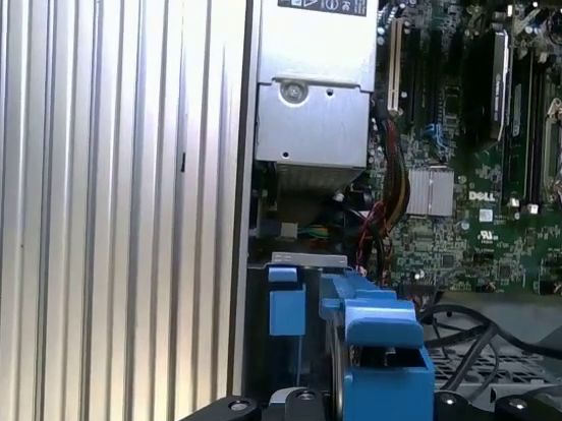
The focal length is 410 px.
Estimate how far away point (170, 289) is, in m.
0.381
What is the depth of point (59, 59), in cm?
36.8
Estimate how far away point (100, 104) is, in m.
0.372
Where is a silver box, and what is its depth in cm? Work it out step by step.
Pixel: (318, 55)
Edges: (259, 92), (369, 96)
Apparent span = sqrt((369 - 259)^2 + (96 - 92)^2) = 110 px
Real span ≈ 6.2 cm
Depth = focal length * real span / apparent span = 410 * 6.2 / 110 = 23.1 cm
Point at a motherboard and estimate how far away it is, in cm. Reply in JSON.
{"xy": [527, 187], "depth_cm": 38.4}
